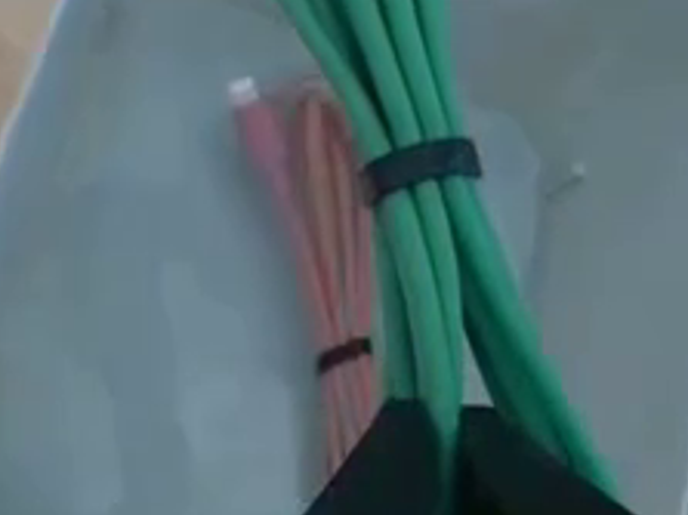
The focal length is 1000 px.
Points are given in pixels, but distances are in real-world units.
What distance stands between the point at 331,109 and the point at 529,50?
0.164 ft

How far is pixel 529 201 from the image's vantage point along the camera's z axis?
10.79 inches

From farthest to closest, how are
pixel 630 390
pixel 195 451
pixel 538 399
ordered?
pixel 195 451
pixel 630 390
pixel 538 399

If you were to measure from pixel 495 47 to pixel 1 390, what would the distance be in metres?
0.143

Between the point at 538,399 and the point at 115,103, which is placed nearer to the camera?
the point at 538,399

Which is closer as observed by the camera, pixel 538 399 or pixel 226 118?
pixel 538 399

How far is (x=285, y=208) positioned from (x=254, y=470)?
6.3cm

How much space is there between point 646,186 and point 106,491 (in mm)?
141

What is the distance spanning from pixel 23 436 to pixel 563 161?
0.152 m

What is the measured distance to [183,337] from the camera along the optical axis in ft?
0.785

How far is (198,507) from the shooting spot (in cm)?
23.1

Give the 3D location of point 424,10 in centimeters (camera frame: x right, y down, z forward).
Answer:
(0.9, -2.8, 11.6)

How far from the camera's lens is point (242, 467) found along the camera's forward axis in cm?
23.6

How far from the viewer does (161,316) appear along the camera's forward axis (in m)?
0.239

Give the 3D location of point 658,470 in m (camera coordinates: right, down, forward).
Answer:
(0.060, 0.040, 0.189)

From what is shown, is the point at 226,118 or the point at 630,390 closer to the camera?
the point at 630,390

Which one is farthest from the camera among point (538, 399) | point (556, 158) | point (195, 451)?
point (556, 158)

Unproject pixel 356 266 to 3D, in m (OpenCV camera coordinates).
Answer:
(0.003, 0.002, 0.242)

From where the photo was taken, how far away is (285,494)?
0.777ft

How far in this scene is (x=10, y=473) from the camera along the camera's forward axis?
222 millimetres

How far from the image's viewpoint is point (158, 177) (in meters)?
0.247

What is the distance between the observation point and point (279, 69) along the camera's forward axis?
25.8cm
